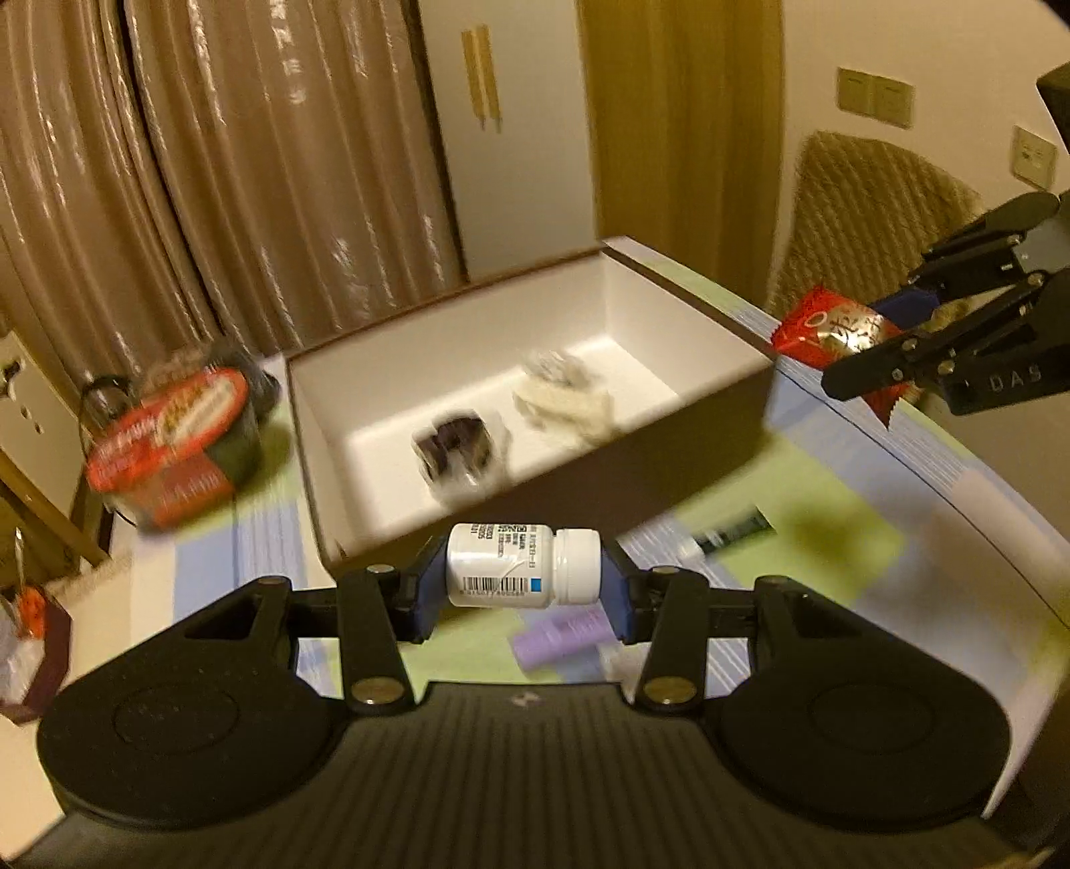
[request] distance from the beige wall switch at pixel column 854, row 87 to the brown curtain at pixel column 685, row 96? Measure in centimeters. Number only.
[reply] 36
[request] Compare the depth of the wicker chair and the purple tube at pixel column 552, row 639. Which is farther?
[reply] wicker chair
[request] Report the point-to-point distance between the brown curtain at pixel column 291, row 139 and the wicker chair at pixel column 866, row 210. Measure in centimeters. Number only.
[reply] 143
